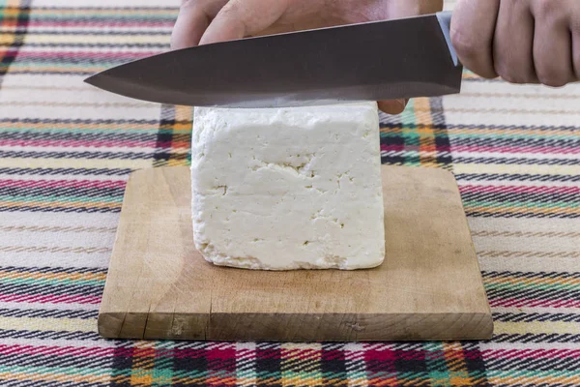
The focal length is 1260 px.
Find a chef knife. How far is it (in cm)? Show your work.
Location: (300, 67)
Edge pixels: (88, 81), (453, 55)
Apparent size = √((453 - 88)² + (81 - 55)²) = 366 px
Physical size ≈ 19.8 cm
Depth = focal length × physical size / apparent size = 1260 × 19.8 / 366 = 68.2 cm
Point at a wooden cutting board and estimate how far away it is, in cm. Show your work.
Location: (296, 297)
Edge pixels: (107, 274), (478, 274)
Apparent size = 478 - 107 = 371 px
Physical size ≈ 20.7 cm
Depth = focal length × physical size / apparent size = 1260 × 20.7 / 371 = 70.3 cm
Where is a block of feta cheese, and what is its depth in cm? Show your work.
Location: (288, 188)
Edge pixels: (191, 178), (381, 193)
Apparent size = √((381 - 191)² + (193 - 178)²) = 191 px
Physical size ≈ 10.5 cm
Depth = focal length × physical size / apparent size = 1260 × 10.5 / 191 = 69.3 cm
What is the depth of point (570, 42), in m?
0.626
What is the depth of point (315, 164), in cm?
69.4
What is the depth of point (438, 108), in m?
0.898
